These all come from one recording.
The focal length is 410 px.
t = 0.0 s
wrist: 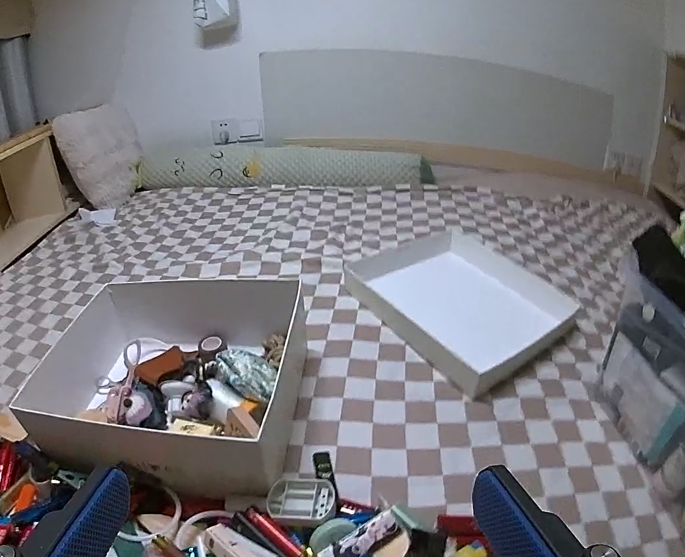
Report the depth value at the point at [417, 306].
66.9 cm
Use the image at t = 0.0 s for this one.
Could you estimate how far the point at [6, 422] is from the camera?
39.9 cm
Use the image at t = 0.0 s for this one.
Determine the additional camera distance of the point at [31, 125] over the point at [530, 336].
52.8 cm
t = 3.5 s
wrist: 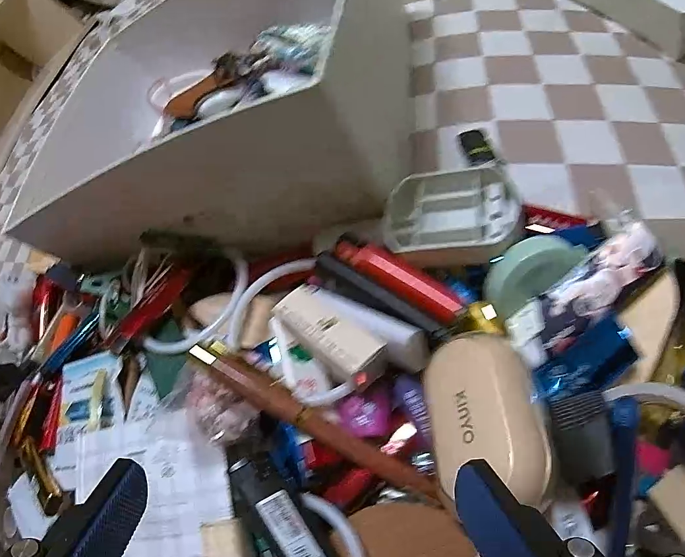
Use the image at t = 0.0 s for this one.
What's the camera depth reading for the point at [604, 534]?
31.1 cm
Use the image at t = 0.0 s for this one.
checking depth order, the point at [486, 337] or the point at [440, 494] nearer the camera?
the point at [440, 494]
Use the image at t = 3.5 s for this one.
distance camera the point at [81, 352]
27.2 cm
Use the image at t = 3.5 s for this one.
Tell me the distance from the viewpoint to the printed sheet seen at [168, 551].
14.8 cm
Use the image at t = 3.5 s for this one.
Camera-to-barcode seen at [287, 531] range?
14.8 cm
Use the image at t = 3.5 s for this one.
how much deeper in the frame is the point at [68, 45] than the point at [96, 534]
71.6 cm
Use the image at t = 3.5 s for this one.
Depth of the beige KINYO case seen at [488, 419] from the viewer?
13.2 cm
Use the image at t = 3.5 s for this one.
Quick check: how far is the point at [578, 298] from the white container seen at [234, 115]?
14.7 cm
